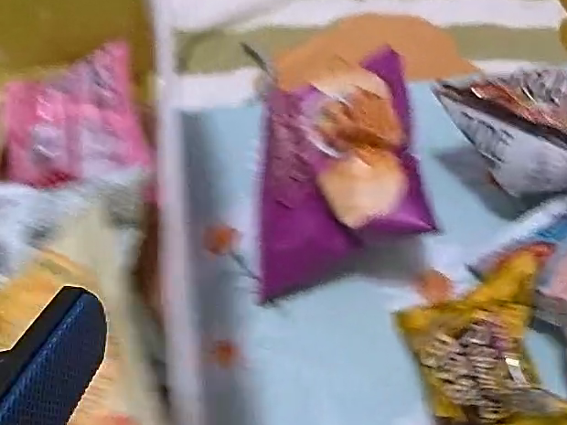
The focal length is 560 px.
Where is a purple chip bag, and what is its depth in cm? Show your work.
Position in the image: (339, 169)
Opposite edges: (259, 188), (412, 155)
Size in pixels = sqrt((412 - 259)**2 + (188 - 155)**2) = 157 px
True size ~ 8.5 cm
Distance = focal length * true size / size in pixels = 560 * 8.5 / 157 = 30.3 cm
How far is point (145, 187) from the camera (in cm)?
28.1
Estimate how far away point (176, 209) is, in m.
0.209
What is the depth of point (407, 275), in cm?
32.7
